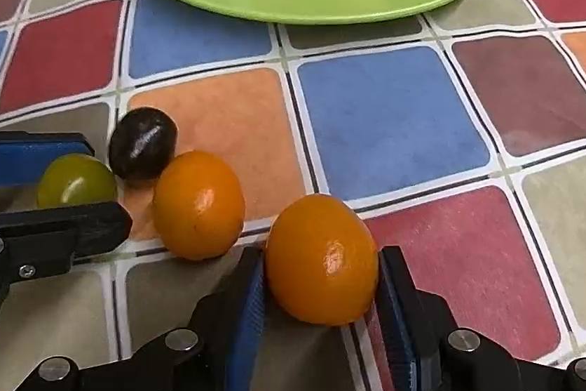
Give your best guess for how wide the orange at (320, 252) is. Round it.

3 cm

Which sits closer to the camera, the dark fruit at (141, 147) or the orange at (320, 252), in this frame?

the orange

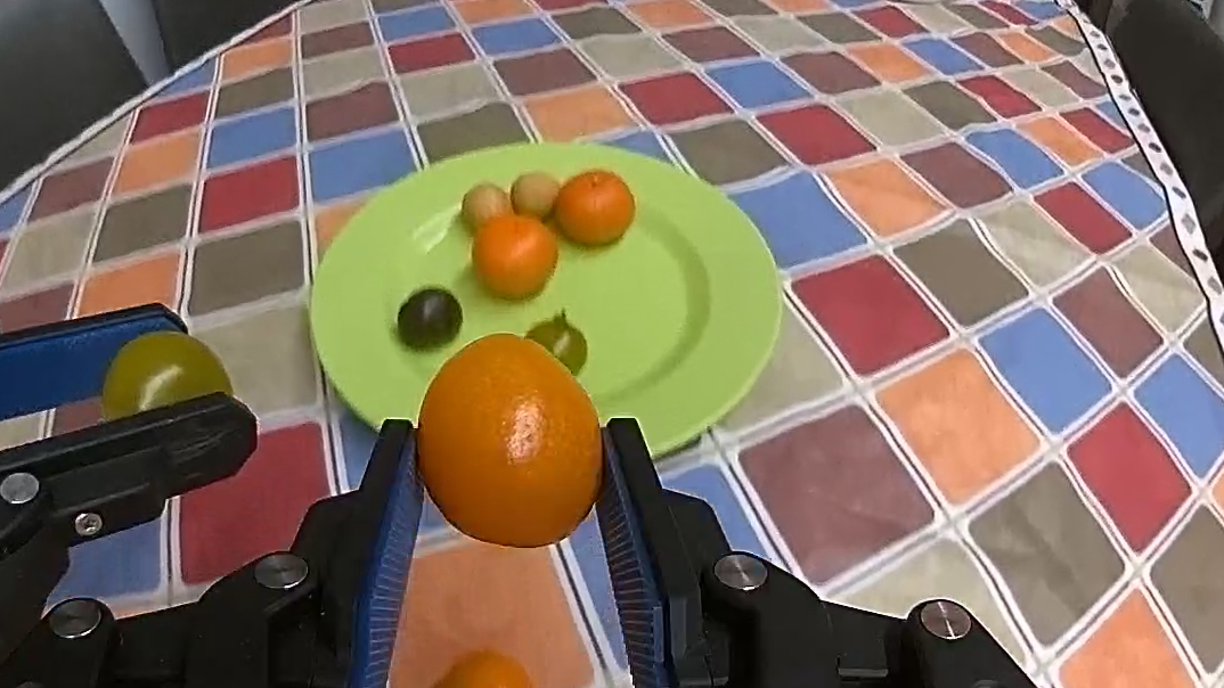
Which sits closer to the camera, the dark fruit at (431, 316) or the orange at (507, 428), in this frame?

the orange

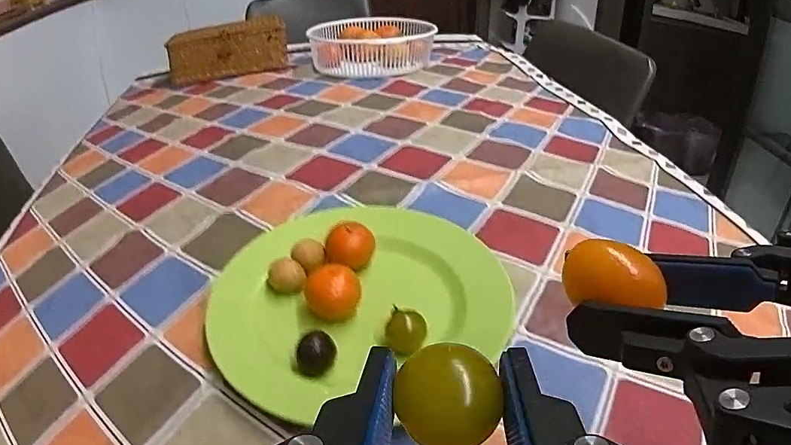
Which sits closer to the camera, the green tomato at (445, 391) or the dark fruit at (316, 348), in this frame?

the green tomato

